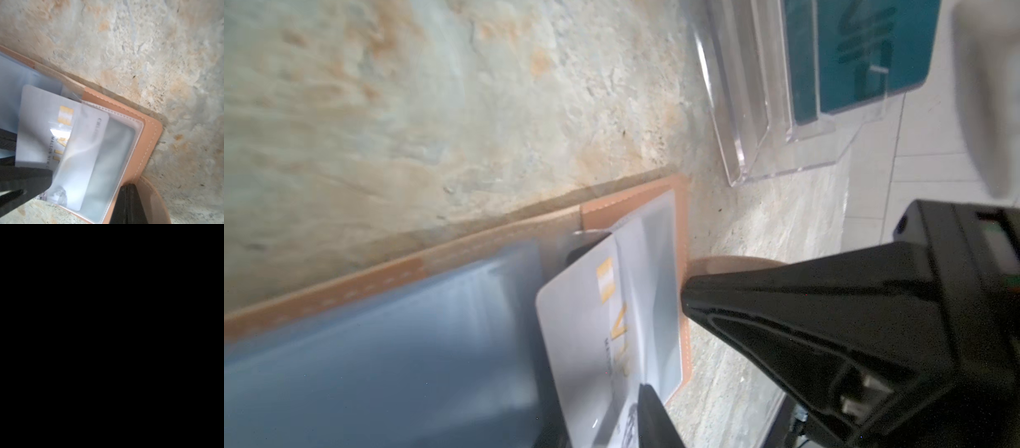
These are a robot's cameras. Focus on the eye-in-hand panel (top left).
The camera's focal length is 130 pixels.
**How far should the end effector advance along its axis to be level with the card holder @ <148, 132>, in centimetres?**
1.4 cm

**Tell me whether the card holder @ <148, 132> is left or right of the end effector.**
right

